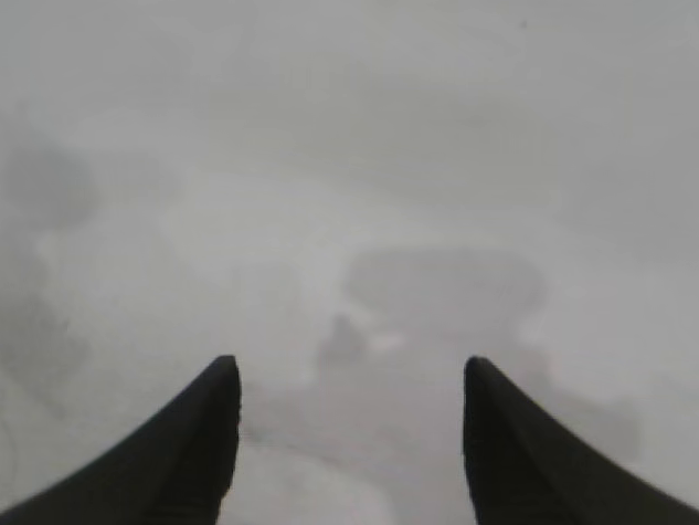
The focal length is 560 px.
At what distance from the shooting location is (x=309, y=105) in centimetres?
30.6

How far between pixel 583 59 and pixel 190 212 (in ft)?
0.720

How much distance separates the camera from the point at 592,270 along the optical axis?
0.270m

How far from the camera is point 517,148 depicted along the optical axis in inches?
11.23

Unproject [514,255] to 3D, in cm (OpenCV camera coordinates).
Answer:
(8.1, -0.3, 27.7)

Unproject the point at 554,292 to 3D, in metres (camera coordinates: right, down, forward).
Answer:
(0.098, 0.014, 0.272)

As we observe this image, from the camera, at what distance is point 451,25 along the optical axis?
0.301 m

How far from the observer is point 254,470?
0.919 feet

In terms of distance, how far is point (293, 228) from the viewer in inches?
11.68

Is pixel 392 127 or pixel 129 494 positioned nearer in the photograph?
pixel 129 494

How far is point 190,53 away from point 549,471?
30.8 cm

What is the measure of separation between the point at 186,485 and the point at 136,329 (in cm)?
22.9

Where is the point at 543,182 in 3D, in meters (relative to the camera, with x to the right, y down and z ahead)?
(0.096, -0.039, 0.280)

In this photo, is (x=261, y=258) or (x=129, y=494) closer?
(x=129, y=494)

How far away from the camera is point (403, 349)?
278 millimetres

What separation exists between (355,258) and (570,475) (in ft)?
0.704

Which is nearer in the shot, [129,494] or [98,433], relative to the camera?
[129,494]

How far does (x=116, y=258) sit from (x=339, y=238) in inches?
4.82

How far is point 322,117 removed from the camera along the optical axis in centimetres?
30.4

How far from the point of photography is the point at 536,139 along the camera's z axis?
28.4 centimetres
